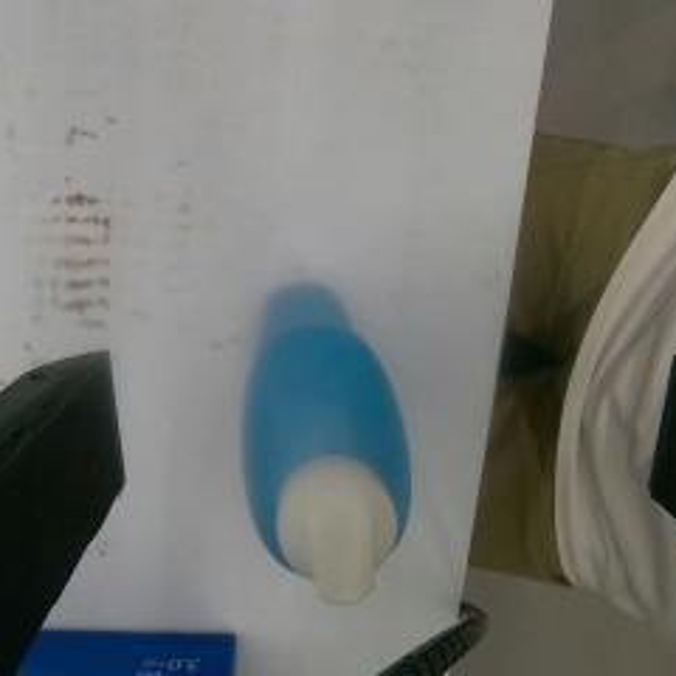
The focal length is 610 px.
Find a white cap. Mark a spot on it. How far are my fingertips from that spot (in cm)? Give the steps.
Where the fingertips would meet: at (379, 375), depth ≈ 11.2 cm
White cap: at (339, 519), depth ≈ 16.3 cm
Ahead = object depth - fingertip depth = 16.3 - 11.2 = 5.1 cm
Right of the fingertips ≈ -0.6 cm
Down from the fingertips ≈ 4.2 cm
Total distance = √(ahead² + right² + down²) = √(5.1² + (-0.6)² + 4.2²) = 6.6 cm
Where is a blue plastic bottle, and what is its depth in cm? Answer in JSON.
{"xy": [325, 440], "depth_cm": 18.6}
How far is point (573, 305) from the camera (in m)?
0.48
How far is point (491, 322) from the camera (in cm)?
36.4
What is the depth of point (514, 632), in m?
1.11
